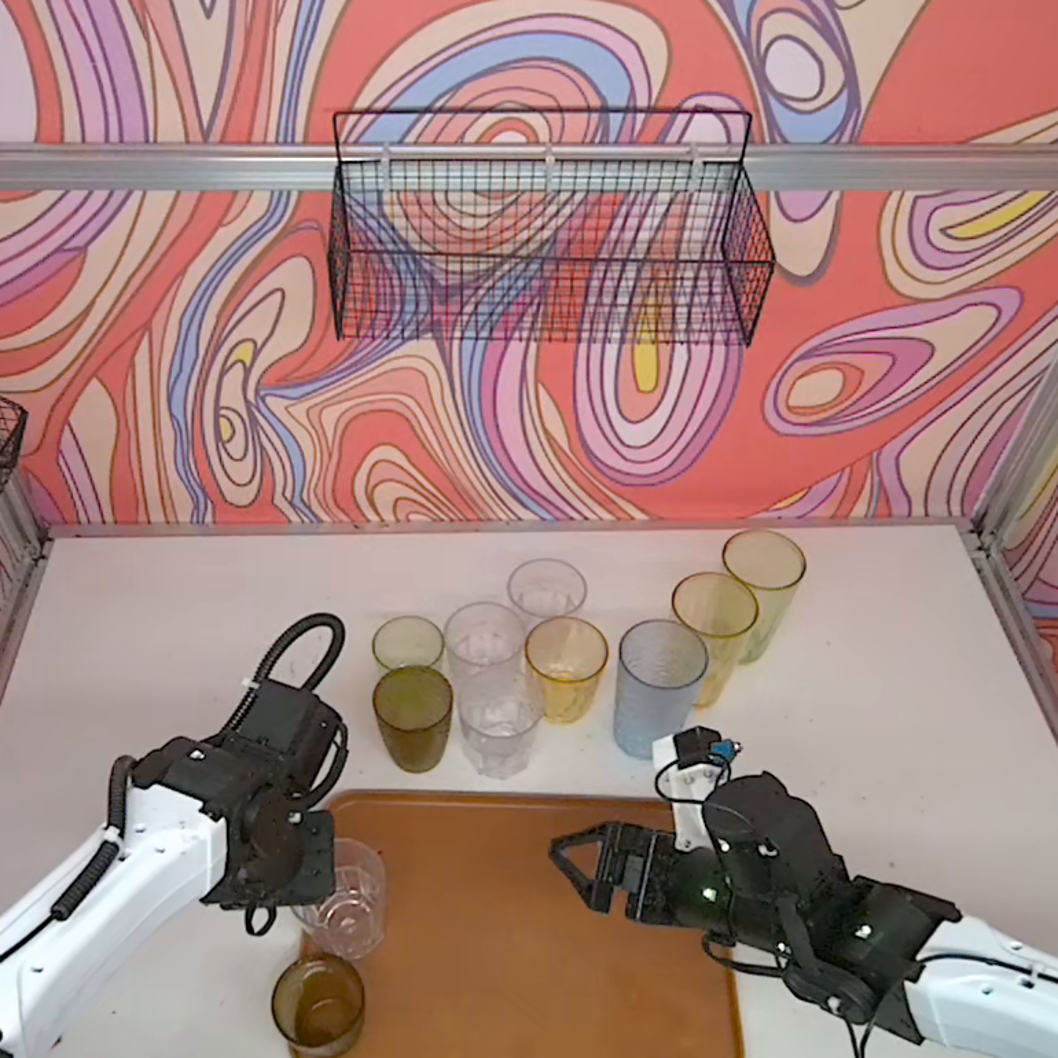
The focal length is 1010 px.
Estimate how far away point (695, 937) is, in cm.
72.5
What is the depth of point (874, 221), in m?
0.99
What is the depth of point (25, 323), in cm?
104.6
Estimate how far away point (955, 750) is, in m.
1.04
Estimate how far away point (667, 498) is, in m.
1.24
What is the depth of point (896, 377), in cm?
111.7
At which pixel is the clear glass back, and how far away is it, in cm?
(542, 587), 112.5 cm
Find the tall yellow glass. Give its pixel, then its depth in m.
(720, 609), 1.043 m
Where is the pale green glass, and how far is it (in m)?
(399, 642), 1.038 m
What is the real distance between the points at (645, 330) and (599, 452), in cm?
16.6
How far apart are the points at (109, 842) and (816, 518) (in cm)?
100.4
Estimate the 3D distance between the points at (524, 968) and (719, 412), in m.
0.65
